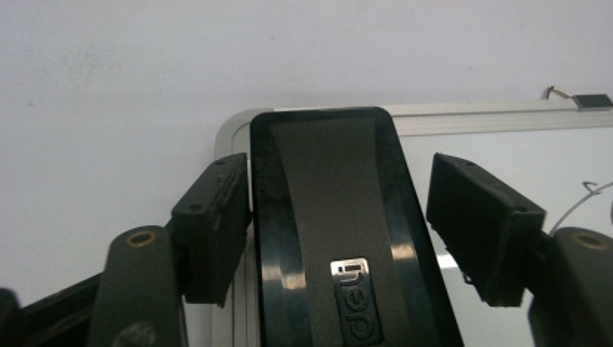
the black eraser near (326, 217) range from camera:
8 centimeters
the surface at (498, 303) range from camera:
7 centimeters
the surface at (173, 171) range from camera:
14 centimeters
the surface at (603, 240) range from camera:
6 centimeters
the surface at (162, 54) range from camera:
17 centimeters
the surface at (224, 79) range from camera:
17 centimeters
